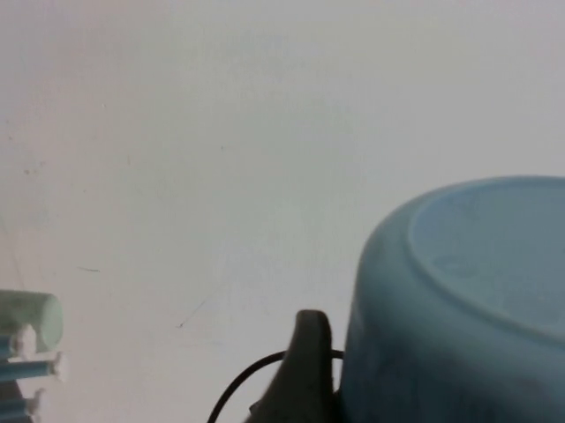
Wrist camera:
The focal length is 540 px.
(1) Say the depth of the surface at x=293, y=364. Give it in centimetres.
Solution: 8.9 cm from the camera.
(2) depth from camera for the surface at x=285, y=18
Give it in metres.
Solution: It's roughly 0.484 m from the lens.
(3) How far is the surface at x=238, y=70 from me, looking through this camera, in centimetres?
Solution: I'd estimate 49.4 cm.
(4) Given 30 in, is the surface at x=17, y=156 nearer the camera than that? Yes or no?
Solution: Yes
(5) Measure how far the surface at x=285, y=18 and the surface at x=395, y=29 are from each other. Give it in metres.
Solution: It's about 0.098 m.
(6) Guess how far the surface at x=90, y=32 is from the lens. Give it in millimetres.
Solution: Roughly 487 mm.
